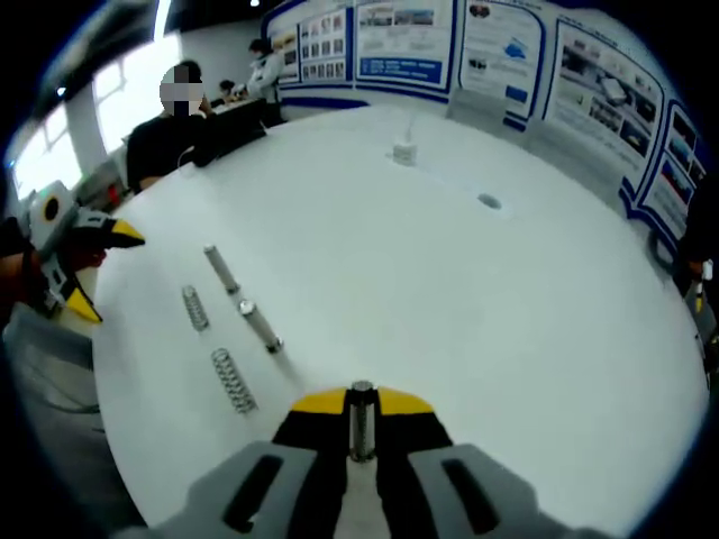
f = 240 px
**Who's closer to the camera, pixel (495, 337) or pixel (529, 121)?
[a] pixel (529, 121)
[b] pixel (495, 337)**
b

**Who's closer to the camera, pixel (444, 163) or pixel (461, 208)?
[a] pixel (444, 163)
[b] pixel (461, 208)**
b

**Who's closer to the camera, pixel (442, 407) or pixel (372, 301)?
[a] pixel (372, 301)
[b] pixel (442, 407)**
b

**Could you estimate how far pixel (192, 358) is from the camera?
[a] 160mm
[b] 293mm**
a

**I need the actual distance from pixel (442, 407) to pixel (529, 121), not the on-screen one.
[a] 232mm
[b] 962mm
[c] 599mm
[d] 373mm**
b

